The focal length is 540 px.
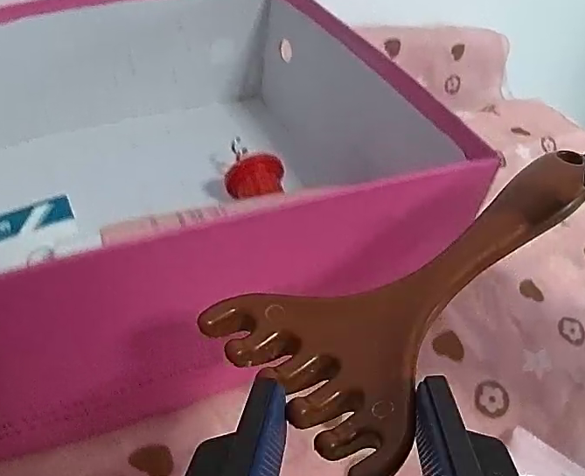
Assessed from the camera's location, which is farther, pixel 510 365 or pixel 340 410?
pixel 510 365

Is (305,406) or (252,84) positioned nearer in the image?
(305,406)

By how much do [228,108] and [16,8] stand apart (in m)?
0.179

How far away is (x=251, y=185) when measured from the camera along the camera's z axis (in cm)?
30.5

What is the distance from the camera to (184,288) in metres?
0.176

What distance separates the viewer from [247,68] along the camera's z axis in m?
0.398

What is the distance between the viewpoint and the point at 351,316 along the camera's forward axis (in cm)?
13.8

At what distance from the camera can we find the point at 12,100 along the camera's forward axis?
0.326m

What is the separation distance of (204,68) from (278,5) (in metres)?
0.071

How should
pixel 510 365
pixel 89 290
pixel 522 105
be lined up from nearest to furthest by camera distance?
pixel 89 290 < pixel 510 365 < pixel 522 105

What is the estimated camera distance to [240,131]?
1.260 feet

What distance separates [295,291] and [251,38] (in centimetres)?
24.5

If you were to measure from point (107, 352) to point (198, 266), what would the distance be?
1.86 inches

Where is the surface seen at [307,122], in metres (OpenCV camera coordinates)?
(0.009, -0.078, 0.360)

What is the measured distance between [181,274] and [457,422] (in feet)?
0.339

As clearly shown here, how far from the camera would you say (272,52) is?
38.4 centimetres

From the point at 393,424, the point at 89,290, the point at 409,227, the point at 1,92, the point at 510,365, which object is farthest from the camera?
the point at 1,92

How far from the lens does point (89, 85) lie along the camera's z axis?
349mm

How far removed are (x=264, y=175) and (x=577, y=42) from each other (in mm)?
523

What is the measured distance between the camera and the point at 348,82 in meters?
0.307

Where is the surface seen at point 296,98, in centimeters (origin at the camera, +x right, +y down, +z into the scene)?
(0.2, -9.7, 36.7)

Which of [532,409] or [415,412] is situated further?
[532,409]

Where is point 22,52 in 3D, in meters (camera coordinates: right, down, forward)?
(-0.179, -0.120, 0.308)
